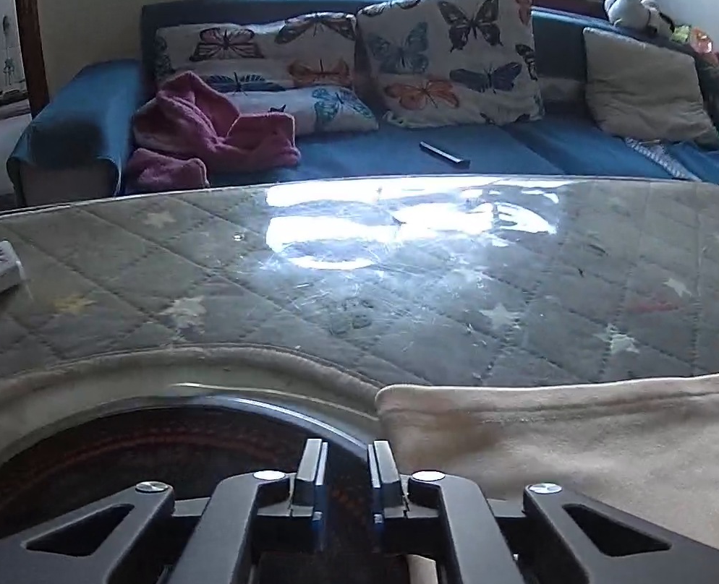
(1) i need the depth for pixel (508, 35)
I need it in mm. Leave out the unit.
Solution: 1632
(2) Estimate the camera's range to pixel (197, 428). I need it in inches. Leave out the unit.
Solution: 9
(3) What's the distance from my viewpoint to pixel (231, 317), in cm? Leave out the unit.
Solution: 29
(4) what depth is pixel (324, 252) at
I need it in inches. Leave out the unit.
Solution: 14
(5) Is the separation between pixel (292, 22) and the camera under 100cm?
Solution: no
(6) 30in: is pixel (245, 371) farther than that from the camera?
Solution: no
